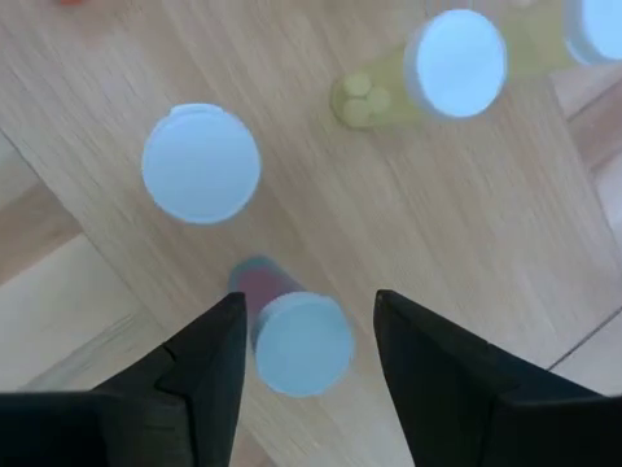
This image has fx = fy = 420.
gripper centering move for the pink-bodied bottle near (x=302, y=340) ... Left by 0.2 centimeters and down by 0.5 centimeters.
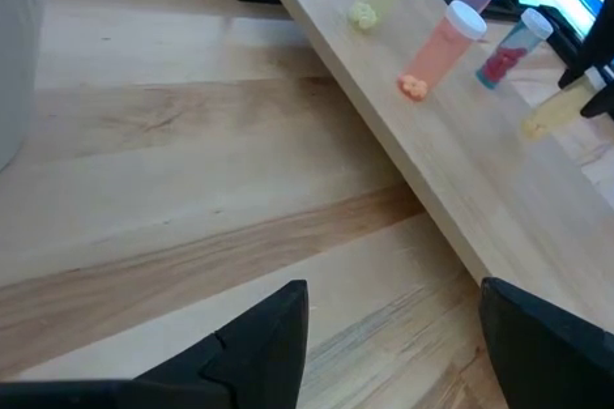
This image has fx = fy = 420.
gripper centering move for the pink bottle near (x=436, y=51) ... Right by 4.1 centimeters and up by 6.7 centimeters.
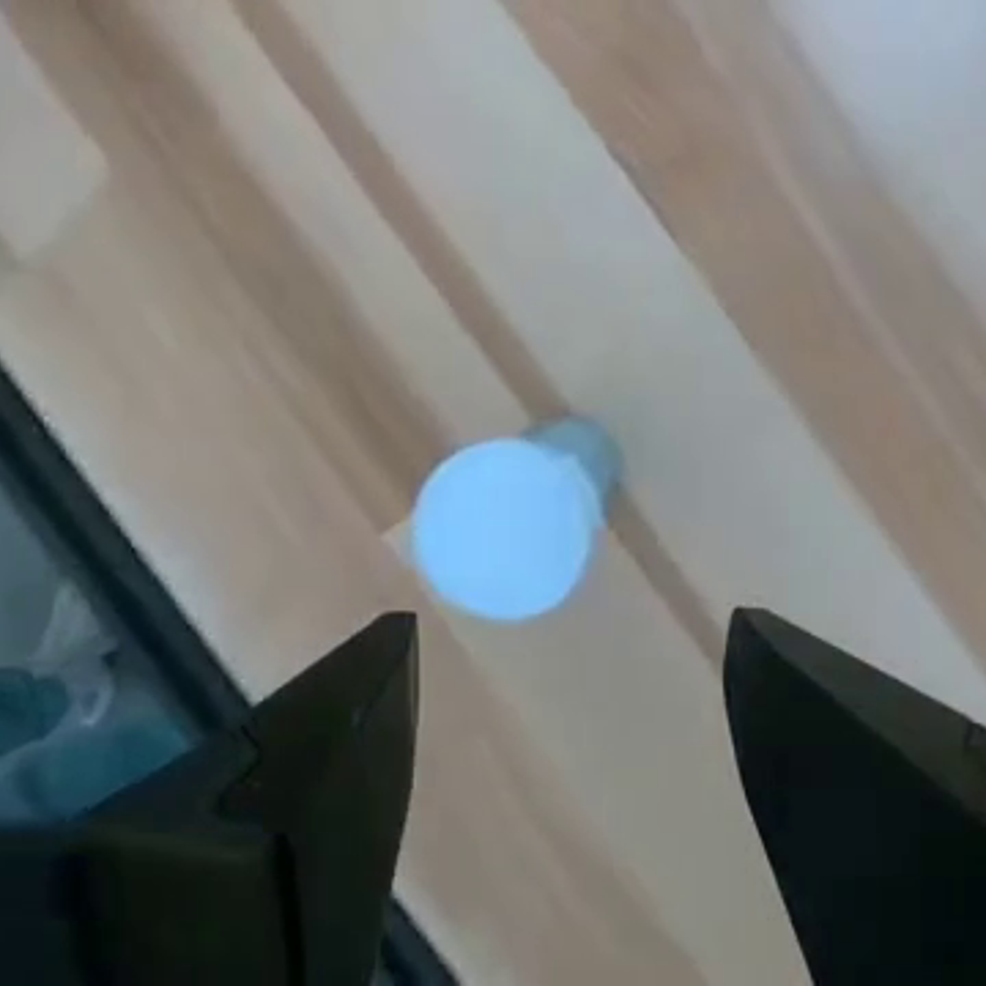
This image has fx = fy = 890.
gripper centering move for the white cap ... Left by 0.9 centimeters and up by 0.8 centimeters.
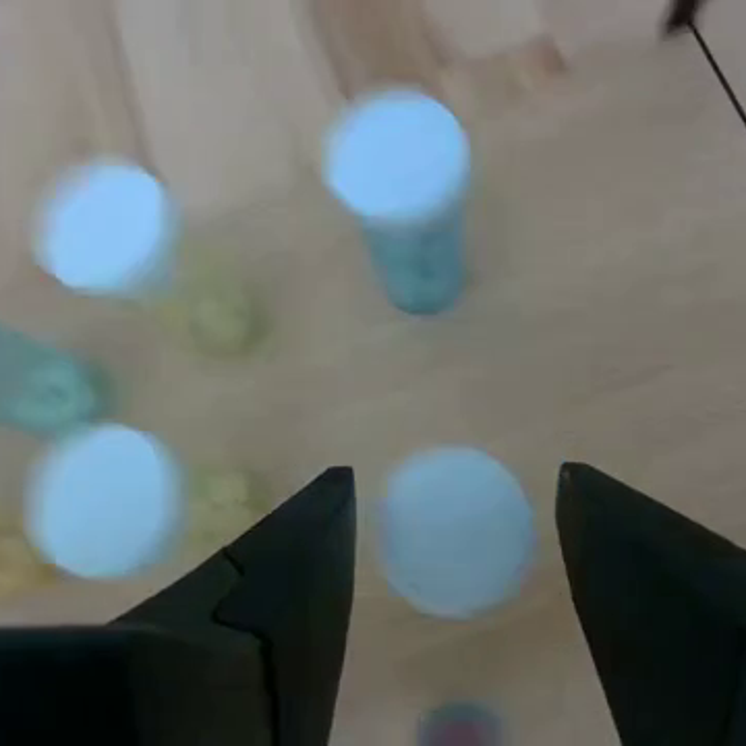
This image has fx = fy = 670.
gripper centering move for the white cap ... Left by 0.1 centimeters and down by 0.3 centimeters.
